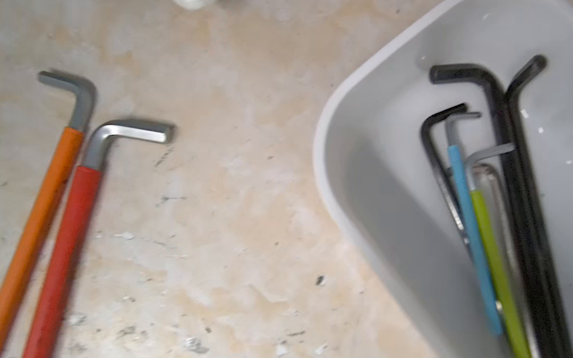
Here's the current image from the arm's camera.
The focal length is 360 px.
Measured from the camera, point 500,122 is 22.2 centimeters away.
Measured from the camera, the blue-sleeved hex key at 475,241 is 20.8 centimeters away.
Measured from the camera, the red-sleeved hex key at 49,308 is 21.7 centimeters away.
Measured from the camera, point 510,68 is 23.0 centimeters away.
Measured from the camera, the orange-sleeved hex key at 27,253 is 22.6 centimeters away.
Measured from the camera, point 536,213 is 20.3 centimeters away.
